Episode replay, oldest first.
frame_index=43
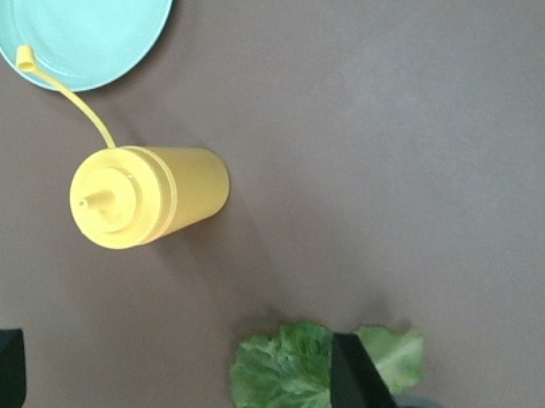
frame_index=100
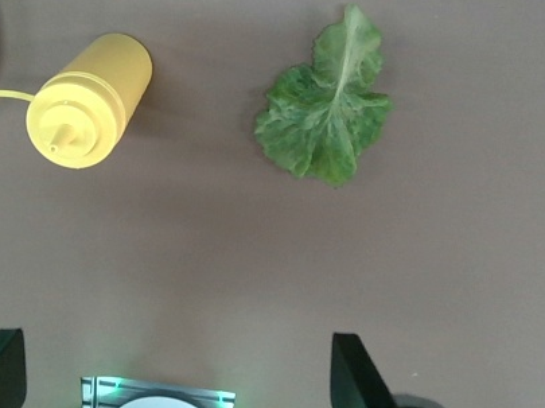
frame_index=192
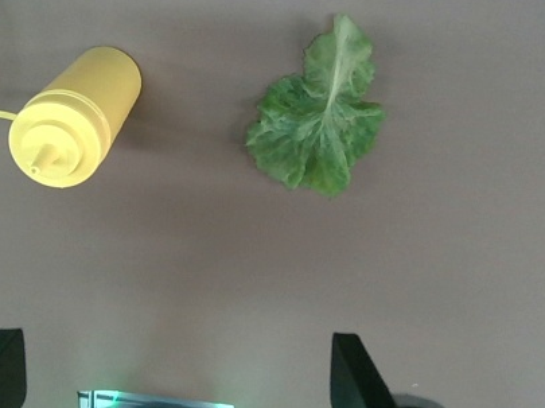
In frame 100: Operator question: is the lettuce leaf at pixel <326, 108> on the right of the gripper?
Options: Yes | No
Yes

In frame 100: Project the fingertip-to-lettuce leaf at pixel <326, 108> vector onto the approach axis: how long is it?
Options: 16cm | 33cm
33cm

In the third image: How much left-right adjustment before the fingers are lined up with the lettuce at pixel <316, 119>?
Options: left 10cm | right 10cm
right 10cm

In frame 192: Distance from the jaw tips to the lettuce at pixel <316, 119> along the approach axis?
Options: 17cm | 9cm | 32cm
32cm

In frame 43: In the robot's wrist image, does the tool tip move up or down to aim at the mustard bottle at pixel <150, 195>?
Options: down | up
up

